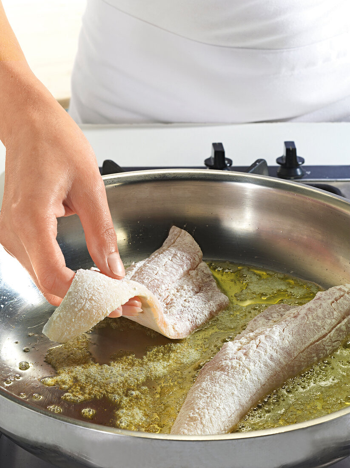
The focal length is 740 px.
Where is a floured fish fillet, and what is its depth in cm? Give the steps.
Location: (156, 289)
Edge pixels: (44, 327), (212, 278)
Span in the image = sqrt((212 - 44)**2 + (327 - 278)**2) = 175 px
True span ~ 14.4 cm
Depth = focal length * true span / span in the image = 740 * 14.4 / 175 = 60.9 cm
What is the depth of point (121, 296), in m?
0.534
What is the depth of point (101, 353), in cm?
57.9
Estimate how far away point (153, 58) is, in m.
0.928
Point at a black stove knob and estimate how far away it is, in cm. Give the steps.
Location: (290, 163)
Edge pixels: (289, 141), (290, 178)
Span in the image = sqrt((290 - 289)**2 + (178 - 141)**2) = 37 px
True span ~ 4.0 cm
Depth = focal length * true span / span in the image = 740 * 4.0 / 37 = 80.0 cm
